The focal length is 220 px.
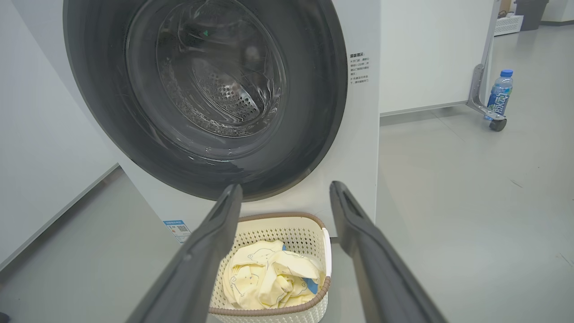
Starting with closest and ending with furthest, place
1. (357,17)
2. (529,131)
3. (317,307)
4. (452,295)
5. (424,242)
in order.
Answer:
(357,17)
(317,307)
(452,295)
(424,242)
(529,131)

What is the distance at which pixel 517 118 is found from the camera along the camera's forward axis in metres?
0.89

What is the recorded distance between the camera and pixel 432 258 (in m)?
0.51

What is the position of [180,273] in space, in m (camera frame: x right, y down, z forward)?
(-0.030, 0.032, 0.063)

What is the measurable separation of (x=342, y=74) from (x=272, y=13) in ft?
0.42

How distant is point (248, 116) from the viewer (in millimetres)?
469

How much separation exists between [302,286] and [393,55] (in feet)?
2.91

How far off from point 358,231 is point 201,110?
0.46m

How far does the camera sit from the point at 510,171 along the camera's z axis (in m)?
0.67

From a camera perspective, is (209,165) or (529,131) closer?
(209,165)

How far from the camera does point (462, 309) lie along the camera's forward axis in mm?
412

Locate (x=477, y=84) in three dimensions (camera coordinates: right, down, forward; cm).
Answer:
(81.1, -31.9, 91.5)

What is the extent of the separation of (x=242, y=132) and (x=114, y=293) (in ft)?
1.93

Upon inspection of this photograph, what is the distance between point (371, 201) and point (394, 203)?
8.56 inches

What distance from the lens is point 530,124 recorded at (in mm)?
834

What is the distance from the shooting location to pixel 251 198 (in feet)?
1.58

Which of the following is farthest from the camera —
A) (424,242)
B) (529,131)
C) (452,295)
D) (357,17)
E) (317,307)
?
(529,131)

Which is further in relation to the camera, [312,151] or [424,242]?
[424,242]

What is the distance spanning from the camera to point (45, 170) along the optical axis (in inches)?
34.69

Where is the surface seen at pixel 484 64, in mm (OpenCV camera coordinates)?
(810, -391, 879)

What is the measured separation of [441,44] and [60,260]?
5.295 ft

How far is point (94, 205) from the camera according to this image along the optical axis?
1015mm

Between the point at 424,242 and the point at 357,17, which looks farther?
the point at 424,242
